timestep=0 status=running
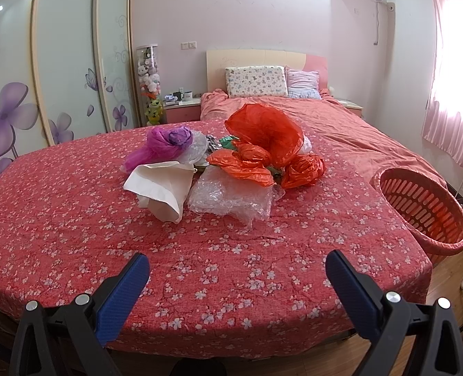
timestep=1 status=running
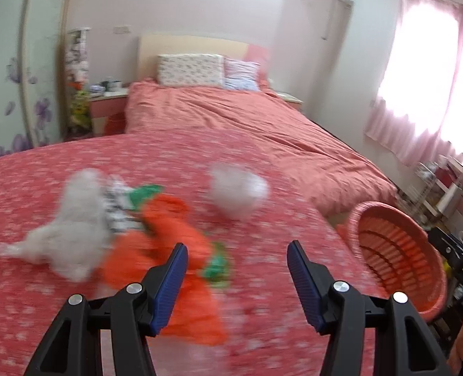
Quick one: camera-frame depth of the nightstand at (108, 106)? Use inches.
64.8in
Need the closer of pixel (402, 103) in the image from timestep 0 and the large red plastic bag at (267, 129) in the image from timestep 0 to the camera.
the large red plastic bag at (267, 129) in the image from timestep 0
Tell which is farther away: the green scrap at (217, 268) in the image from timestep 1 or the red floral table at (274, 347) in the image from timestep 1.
the green scrap
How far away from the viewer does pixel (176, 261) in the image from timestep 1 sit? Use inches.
3.8in
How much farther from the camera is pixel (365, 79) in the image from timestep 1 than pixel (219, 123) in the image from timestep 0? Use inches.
60.1in
